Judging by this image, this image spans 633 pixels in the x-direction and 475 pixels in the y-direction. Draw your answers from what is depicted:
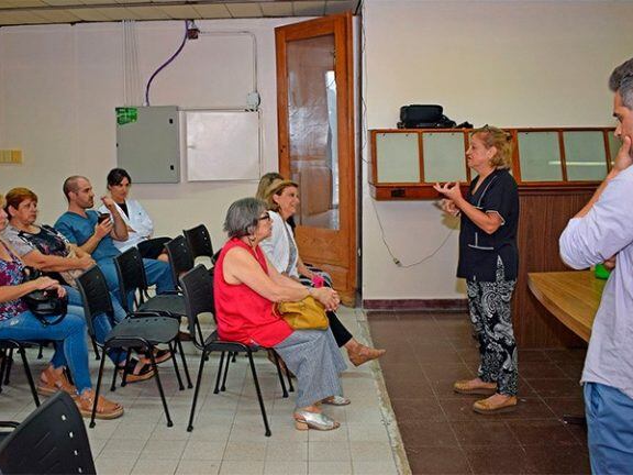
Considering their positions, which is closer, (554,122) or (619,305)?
(619,305)

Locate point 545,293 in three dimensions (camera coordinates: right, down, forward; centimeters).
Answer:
(106, 26, 323)

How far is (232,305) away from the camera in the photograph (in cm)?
342

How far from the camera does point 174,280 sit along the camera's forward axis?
4.62 meters

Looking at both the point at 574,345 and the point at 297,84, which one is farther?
the point at 297,84

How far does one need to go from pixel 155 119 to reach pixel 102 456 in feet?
13.9

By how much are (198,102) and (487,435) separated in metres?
4.53

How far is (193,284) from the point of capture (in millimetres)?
3625

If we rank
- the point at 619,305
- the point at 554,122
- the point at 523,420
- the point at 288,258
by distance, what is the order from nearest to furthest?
the point at 619,305
the point at 523,420
the point at 288,258
the point at 554,122

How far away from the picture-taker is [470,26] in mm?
5773

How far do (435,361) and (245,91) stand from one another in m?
3.43

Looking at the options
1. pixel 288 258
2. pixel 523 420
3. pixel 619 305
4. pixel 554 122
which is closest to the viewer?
pixel 619 305

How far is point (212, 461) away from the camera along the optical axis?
10.1 ft

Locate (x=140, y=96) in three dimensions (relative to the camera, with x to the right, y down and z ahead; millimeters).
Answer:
(-1759, -1409, 6731)

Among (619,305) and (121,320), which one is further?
(121,320)

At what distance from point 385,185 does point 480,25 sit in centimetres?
158

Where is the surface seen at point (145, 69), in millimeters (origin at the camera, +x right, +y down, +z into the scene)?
(-1694, -1662, 6695)

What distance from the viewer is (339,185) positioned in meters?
6.14

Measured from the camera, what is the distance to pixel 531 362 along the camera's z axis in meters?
4.50

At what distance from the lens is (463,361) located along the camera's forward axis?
4572 mm

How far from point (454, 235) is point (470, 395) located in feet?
7.57

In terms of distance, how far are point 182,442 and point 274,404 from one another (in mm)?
676

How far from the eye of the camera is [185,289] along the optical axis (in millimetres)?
3464
